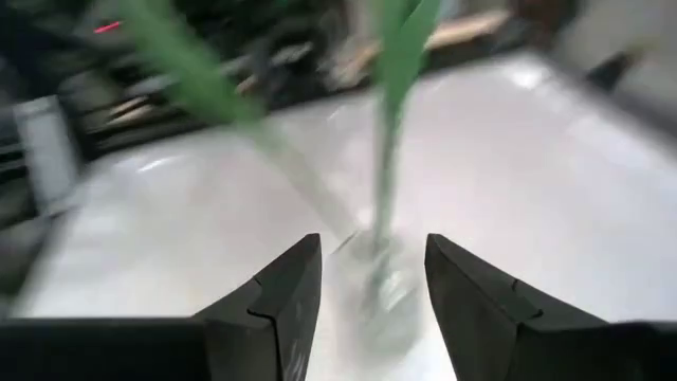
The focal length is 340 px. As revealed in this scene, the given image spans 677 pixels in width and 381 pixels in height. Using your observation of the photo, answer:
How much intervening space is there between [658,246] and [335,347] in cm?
30.7

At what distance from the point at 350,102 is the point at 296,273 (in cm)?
52.4

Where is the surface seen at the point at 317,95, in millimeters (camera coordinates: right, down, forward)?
(-41, -167, 588)

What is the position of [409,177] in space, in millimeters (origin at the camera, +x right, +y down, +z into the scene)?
(83, -19, 419)

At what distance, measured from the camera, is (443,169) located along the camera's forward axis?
0.422 metres

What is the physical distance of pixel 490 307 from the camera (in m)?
0.067

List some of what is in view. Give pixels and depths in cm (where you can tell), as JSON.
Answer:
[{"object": "green stem", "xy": [390, 159]}, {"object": "vase", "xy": [376, 276], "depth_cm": 31.7}]

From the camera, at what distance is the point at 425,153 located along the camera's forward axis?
44.8cm

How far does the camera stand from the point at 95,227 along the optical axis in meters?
0.415

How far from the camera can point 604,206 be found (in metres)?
0.351

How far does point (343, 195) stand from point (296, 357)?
0.338 meters

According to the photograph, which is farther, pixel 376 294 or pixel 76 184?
pixel 76 184

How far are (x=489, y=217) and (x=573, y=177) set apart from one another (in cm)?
12.2

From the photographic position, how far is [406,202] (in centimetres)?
38.8

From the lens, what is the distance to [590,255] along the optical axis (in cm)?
31.1

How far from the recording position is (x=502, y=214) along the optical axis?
360mm

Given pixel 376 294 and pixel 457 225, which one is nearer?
pixel 376 294

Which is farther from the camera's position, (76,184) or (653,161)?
(76,184)
